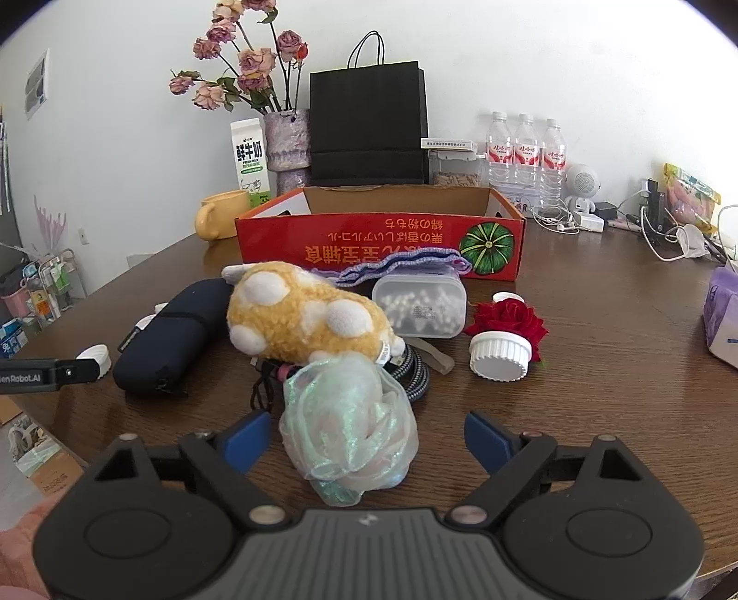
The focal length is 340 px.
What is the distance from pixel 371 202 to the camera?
0.549 meters

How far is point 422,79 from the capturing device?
0.574 metres

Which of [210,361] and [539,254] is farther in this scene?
[539,254]

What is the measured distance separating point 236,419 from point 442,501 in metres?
0.134

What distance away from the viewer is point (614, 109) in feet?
1.704

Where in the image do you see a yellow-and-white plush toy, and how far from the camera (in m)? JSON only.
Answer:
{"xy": [300, 313], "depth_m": 0.183}

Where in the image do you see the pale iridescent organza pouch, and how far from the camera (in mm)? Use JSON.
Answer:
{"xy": [348, 427], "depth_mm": 127}

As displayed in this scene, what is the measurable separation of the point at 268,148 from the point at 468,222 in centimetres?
59.6

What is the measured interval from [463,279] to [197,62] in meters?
1.040

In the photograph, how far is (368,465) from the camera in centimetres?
13.0

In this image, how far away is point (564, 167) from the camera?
0.611 m

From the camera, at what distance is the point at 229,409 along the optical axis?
0.210 metres

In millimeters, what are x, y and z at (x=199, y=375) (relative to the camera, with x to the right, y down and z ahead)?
(-131, 33, 240)

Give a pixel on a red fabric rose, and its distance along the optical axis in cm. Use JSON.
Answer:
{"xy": [508, 315], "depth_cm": 22.3}

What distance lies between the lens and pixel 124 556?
36mm

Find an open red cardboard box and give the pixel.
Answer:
[383, 246]

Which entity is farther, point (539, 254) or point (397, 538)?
point (539, 254)

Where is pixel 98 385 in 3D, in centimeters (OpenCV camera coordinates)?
(-24.1, 4.6, 23.2)

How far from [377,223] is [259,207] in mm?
183

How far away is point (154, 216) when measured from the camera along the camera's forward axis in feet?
3.366

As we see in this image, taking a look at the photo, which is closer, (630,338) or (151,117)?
(630,338)
